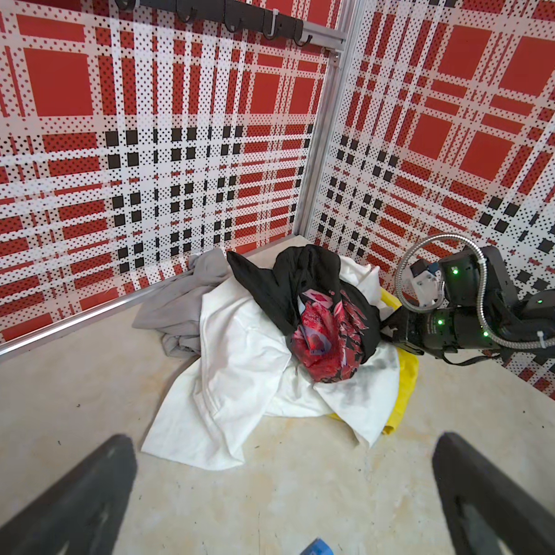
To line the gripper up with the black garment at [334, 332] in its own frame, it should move 8.0 cm to the right and 18.9 cm down.
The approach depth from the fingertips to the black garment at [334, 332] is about 31.2 cm.
